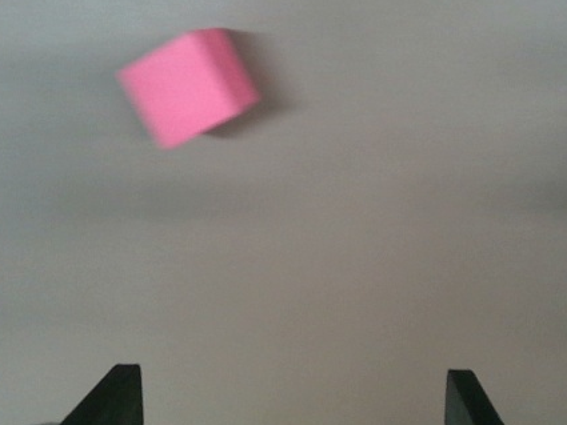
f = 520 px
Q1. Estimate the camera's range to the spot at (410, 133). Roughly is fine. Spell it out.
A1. Three hundred eighty-one millimetres.

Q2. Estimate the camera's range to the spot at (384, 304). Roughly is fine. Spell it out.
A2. Four hundred thirty-nine millimetres.

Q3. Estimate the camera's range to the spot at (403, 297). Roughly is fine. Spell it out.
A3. Four hundred thirty-four millimetres.

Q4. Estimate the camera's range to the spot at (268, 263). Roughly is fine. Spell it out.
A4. Four hundred forty-five millimetres.

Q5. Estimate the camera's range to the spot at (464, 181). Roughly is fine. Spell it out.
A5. Three hundred eighty-seven millimetres.

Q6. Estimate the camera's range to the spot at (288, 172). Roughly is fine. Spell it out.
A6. Four hundred eleven millimetres.

